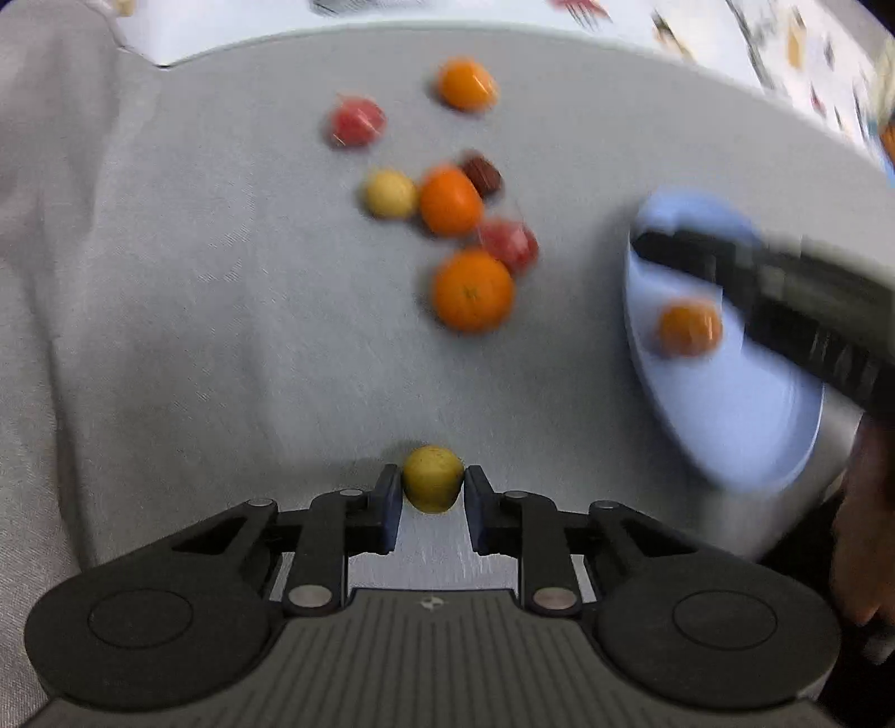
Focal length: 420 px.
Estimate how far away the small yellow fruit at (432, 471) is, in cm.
14.6
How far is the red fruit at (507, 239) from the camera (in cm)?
21.3
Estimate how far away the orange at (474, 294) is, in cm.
19.2
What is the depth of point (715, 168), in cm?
27.7
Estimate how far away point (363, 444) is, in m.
0.184
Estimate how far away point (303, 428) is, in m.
0.181
